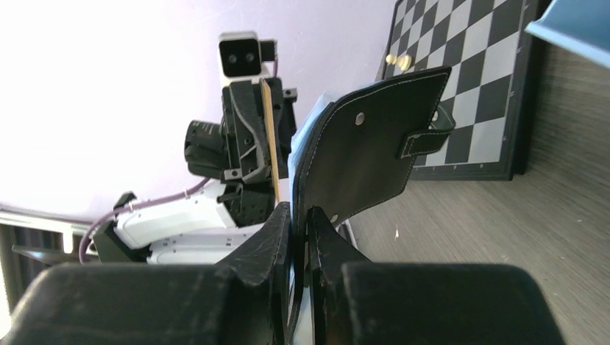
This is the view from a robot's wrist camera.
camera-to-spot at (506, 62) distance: 10.1 in
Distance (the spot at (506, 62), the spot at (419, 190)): 6.9 in
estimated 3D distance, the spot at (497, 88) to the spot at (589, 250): 5.4 in
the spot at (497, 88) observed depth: 10.2 in
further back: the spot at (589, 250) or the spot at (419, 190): the spot at (419, 190)
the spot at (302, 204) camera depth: 5.0 in
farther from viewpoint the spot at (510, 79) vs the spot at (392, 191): the spot at (510, 79)
